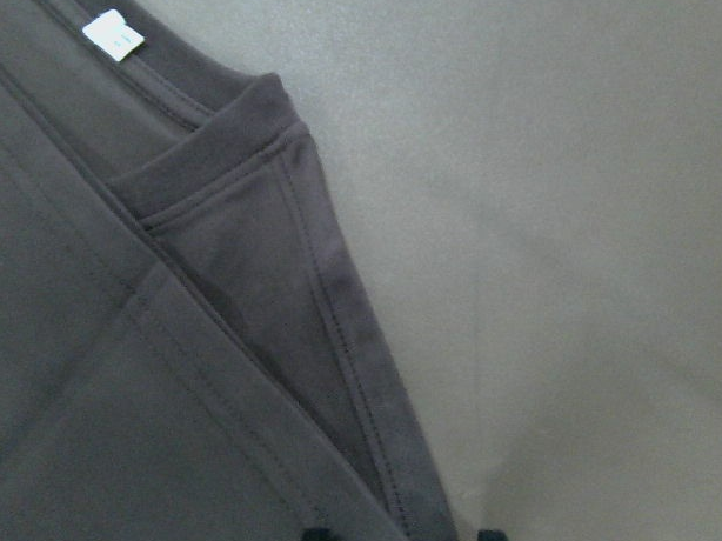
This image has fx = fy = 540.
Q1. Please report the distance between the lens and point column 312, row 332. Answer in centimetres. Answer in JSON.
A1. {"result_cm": 16.6}

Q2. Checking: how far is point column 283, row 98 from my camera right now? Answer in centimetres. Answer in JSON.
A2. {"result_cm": 17.2}

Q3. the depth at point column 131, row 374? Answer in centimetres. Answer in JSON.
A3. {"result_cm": 17.1}

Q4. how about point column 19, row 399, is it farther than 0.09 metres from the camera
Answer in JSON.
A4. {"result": true}

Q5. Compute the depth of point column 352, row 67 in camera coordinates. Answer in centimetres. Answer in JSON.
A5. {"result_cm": 17.3}

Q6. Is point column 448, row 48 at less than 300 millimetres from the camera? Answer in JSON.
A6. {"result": true}

